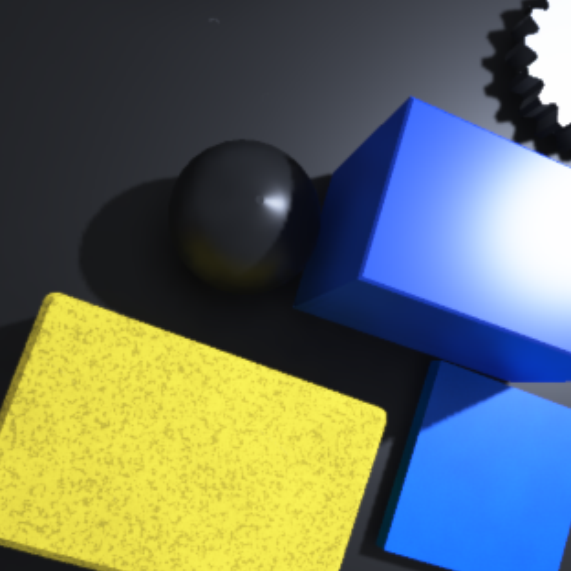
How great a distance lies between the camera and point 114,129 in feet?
0.74

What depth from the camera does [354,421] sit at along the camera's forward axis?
189 millimetres

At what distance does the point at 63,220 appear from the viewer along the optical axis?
21.8 cm

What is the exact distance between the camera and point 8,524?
6.59 inches

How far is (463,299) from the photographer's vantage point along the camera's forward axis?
0.17m

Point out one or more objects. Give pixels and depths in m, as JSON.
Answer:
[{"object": "box", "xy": [487, 255], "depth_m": 0.175}, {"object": "sponge", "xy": [172, 465], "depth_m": 0.177}, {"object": "tile", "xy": [487, 480], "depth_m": 0.229}]

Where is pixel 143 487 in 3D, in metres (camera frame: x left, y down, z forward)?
(0.035, 0.050, 0.175)

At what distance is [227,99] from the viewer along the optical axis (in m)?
0.23

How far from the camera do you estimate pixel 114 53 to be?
22.8cm

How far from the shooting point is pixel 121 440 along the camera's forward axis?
176 millimetres

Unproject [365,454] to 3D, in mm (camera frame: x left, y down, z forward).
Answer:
(-21, 45, 189)
